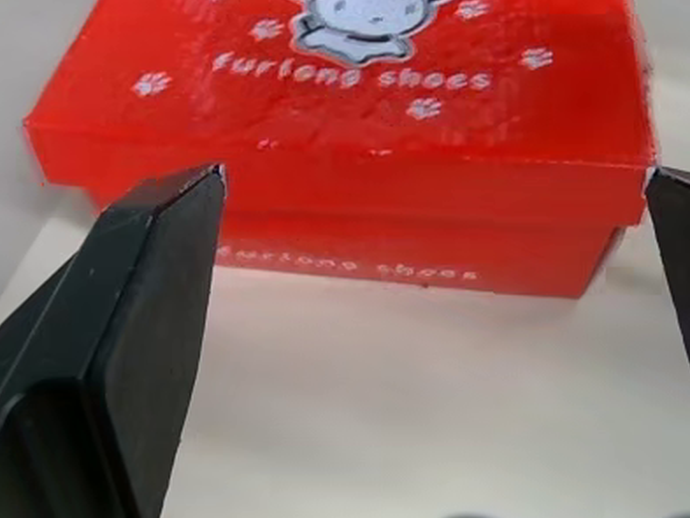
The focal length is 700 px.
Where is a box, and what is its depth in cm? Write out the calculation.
Position in the image: (348, 85)
Opposite edges: (59, 63), (651, 109)
Apparent size = sqrt((651 - 59)^2 + (109 - 63)^2) = 594 px
Physical size ≈ 20.0 cm
Depth = focal length * physical size / apparent size = 700 * 20.0 / 594 = 23.6 cm
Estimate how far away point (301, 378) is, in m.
0.238
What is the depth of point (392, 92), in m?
0.225
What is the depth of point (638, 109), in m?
0.218
